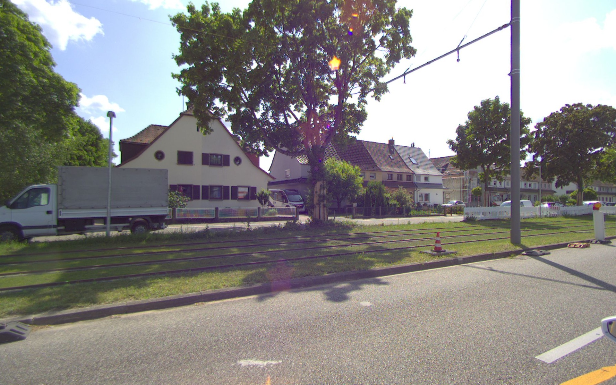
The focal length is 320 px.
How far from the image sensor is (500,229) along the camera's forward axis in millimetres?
16020

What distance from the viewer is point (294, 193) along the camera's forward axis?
3636cm

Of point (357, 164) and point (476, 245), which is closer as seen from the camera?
point (476, 245)

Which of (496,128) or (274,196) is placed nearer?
(496,128)

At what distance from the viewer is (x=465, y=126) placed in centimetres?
2856

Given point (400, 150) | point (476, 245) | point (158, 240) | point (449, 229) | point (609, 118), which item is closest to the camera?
point (476, 245)

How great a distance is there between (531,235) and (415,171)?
3556 cm

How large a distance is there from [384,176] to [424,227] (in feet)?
91.5

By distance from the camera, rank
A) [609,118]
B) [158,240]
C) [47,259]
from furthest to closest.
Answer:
[609,118]
[158,240]
[47,259]

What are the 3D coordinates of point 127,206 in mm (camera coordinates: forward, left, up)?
(12820, 7439, -471)

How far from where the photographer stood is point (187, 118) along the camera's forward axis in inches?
1073

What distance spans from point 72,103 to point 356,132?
46.4ft

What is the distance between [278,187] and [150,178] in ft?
75.1

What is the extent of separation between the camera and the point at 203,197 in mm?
27821

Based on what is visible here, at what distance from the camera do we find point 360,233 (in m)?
14.1

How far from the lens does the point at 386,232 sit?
46.7ft

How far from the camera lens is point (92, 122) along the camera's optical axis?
40058 millimetres

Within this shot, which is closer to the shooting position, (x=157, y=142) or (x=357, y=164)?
(x=157, y=142)

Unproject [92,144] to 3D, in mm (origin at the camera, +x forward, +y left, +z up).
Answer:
(38411, 26503, 5833)

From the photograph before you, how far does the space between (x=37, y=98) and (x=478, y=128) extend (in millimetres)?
27254

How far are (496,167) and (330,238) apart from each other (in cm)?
2190

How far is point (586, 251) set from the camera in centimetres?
955

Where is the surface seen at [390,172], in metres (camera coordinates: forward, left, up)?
(45.37, -11.50, 3.10)
